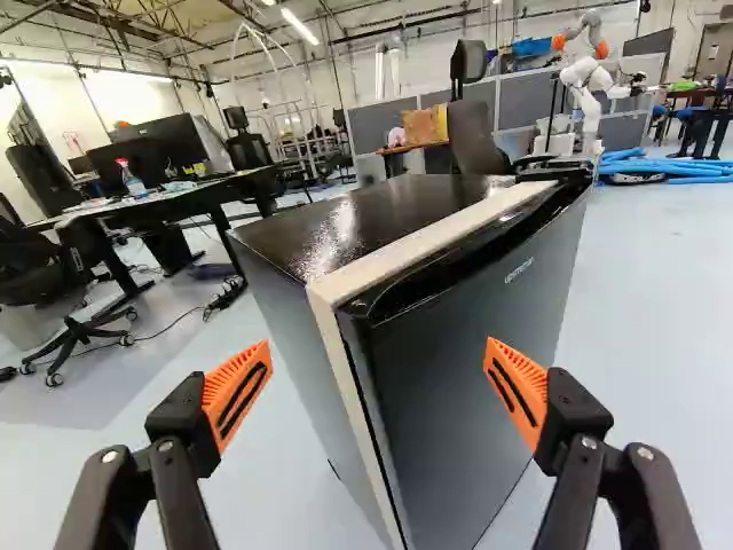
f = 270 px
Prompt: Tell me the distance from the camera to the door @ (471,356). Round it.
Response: 0.3 meters.

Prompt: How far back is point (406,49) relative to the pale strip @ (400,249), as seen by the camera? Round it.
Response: 6.4 meters.

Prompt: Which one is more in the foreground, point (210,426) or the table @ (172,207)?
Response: Point (210,426).

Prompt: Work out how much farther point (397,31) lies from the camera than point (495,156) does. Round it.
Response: 4.6 meters.

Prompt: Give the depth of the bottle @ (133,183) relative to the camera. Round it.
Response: 1.8 meters.

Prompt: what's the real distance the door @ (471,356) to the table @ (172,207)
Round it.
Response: 1.8 meters.

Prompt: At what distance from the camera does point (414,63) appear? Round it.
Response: 6.9 meters.

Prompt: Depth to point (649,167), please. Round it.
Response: 2.8 meters.

